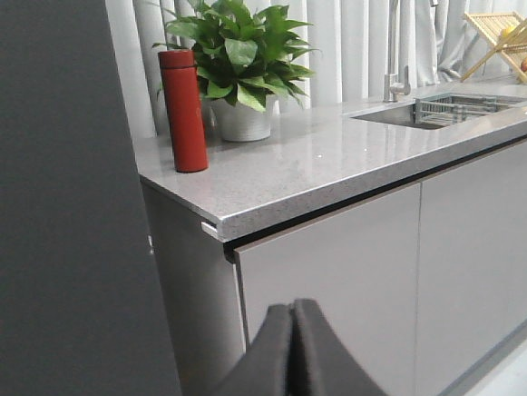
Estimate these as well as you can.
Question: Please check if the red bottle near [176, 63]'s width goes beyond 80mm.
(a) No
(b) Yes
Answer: (a) No

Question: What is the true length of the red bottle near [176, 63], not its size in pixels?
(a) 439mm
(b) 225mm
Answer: (b) 225mm

